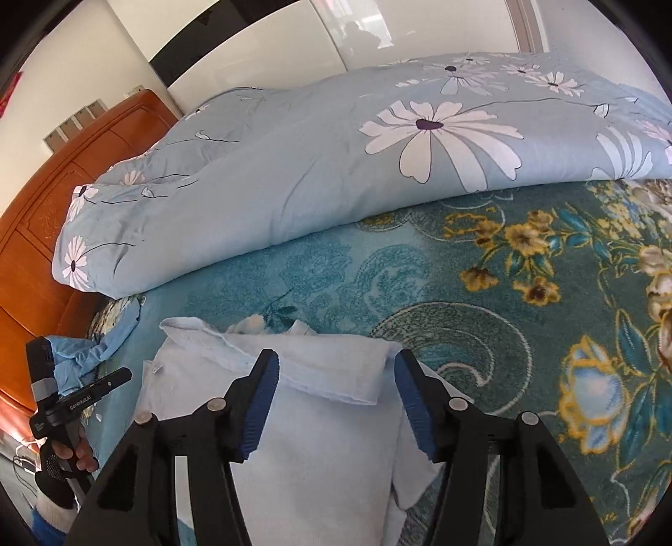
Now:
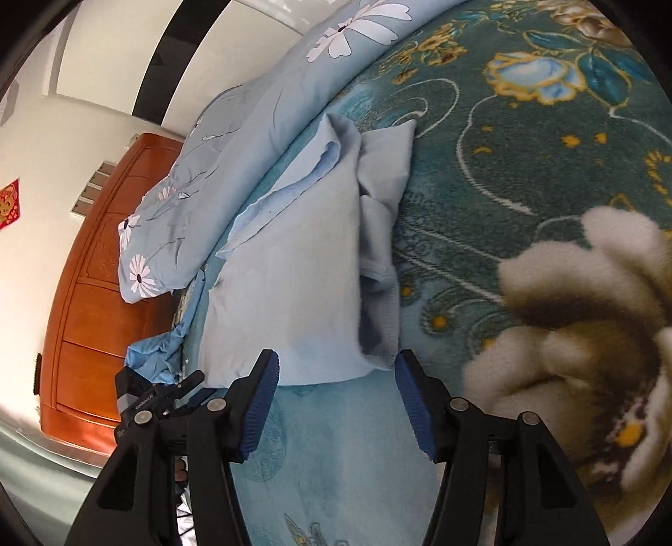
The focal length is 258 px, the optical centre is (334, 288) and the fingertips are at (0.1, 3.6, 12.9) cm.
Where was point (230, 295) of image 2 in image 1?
[168, 397]
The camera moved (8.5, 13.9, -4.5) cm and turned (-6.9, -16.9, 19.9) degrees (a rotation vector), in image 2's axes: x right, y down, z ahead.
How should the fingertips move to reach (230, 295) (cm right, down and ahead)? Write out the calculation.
Match in image 1: (168, 397)
Lens distortion: too large to triangulate
Depth by eye ≈ 32.3 cm
Right of the camera ≈ -13.9 cm
Down from the camera ≈ 0.9 cm
From the fingertips = (right, down, depth) - fingertips = (-13.9, 0.9, 32.3) - (0.1, 3.6, 12.9) = (-14.0, -2.7, 19.4) cm
Between the fingers? no
